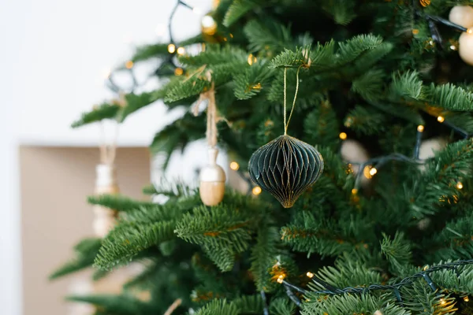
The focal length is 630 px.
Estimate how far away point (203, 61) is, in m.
0.71
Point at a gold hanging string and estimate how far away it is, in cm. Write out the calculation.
Pixel: (293, 101)
Endpoints: (285, 134), (300, 64)
Size in pixels = √((300 - 285)² + (134 - 64)²) = 72 px
Actual size ≈ 6.9 cm
Depth = focal length × actual size / size in pixels = 630 × 6.9 / 72 = 60.4 cm
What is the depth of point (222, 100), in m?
0.75
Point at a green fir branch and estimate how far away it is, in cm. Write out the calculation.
Pixel: (131, 242)
Endpoints: (94, 261), (173, 222)
Size in pixels = √((173 - 94)² + (261 - 222)²) = 88 px
Actual size ≈ 9.1 cm
Depth = focal length × actual size / size in pixels = 630 × 9.1 / 88 = 65.1 cm
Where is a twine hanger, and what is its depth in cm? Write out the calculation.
Pixel: (210, 112)
Endpoints: (206, 72), (213, 147)
Size in pixels = √((213 - 206)² + (147 - 72)²) = 75 px
Actual size ≈ 8.5 cm
Depth = focal length × actual size / size in pixels = 630 × 8.5 / 75 = 71.4 cm
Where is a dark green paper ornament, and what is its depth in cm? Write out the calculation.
Pixel: (286, 164)
Endpoints: (281, 204), (299, 68)
Size in pixels = √((299 - 281)² + (204 - 68)²) = 137 px
Actual size ≈ 13.1 cm
Depth = focal length × actual size / size in pixels = 630 × 13.1 / 137 = 60.2 cm
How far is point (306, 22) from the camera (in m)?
0.79
